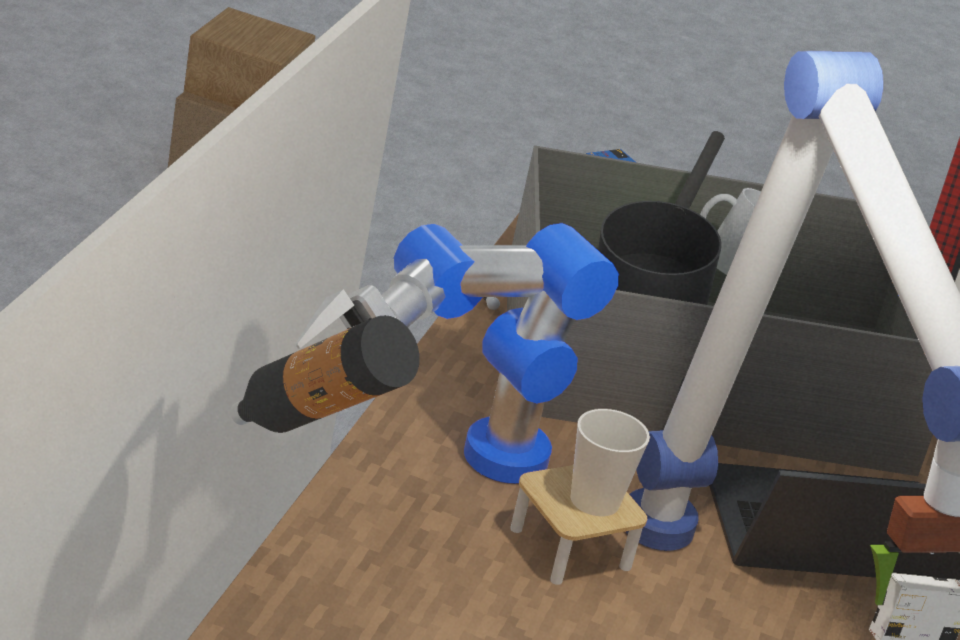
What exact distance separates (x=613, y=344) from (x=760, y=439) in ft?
0.87

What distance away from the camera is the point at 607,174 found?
10.778ft

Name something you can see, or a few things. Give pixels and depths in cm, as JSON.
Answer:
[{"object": "cup", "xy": [605, 459], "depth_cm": 266.9}, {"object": "pot", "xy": [666, 241], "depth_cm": 311.0}]

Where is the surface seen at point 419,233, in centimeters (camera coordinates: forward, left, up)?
(284.2, 8.0, 11.4)

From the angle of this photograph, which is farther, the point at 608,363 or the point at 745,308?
the point at 608,363

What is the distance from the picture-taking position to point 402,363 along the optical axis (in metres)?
2.55

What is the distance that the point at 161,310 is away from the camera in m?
2.83

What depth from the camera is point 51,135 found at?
17.470 ft

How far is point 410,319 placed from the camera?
276.1 cm

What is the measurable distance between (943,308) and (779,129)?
13.001ft

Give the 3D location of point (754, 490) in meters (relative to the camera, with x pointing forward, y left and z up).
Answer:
(2.965, -0.377, -0.234)

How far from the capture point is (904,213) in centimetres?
228.5

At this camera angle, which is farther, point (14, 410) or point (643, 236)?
point (643, 236)

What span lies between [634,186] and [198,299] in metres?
0.73

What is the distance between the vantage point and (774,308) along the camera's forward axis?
3407 mm

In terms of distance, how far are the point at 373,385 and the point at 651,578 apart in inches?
19.47

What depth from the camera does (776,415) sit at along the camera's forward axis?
3039 mm
